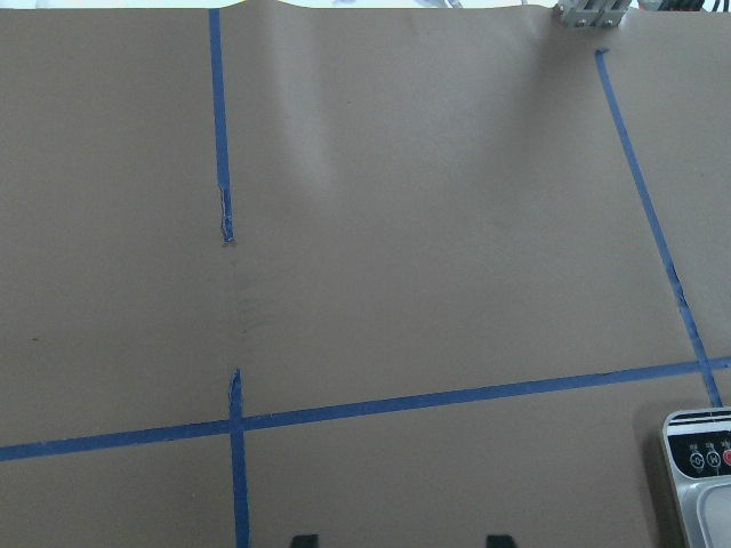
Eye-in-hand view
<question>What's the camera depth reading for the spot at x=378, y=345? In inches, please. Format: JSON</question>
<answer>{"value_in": 17.0}</answer>
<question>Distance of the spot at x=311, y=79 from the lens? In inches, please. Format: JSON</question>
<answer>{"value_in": 20.1}</answer>
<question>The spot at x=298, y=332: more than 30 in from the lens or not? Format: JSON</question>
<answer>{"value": false}</answer>
